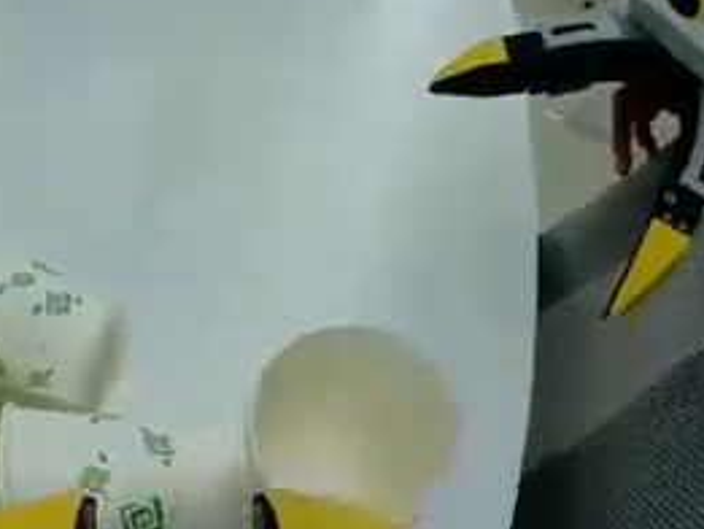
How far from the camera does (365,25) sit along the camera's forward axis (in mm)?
533

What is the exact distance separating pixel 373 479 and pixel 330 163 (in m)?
0.248

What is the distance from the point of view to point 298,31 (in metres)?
0.498

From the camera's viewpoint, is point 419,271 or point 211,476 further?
point 419,271

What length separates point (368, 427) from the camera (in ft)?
0.639

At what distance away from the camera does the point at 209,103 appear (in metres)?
0.402

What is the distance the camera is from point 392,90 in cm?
46.6

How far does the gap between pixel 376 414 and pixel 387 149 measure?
0.255 meters

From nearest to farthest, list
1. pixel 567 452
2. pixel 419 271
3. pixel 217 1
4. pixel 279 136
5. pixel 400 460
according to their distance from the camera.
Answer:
pixel 400 460, pixel 567 452, pixel 419 271, pixel 279 136, pixel 217 1

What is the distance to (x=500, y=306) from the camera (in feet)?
1.138

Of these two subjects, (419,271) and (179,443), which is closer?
(179,443)

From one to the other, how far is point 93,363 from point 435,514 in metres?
0.175

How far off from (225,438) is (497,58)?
23.0 centimetres

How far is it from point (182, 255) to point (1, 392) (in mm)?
134

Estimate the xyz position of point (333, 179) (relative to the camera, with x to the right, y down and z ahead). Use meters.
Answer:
(-0.012, -0.056, 0.379)

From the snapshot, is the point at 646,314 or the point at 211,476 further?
the point at 646,314

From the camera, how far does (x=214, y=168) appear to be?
1.180 feet

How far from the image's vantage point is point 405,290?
33.6 cm

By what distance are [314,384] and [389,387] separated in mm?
27

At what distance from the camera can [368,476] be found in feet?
0.613

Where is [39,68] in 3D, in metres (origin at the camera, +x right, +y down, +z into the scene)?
(-0.244, -0.159, 0.388)

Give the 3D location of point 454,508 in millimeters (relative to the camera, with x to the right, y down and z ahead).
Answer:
(57, 117, 261)

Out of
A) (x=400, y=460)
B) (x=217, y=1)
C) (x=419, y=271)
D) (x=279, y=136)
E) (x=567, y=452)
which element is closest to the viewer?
(x=400, y=460)
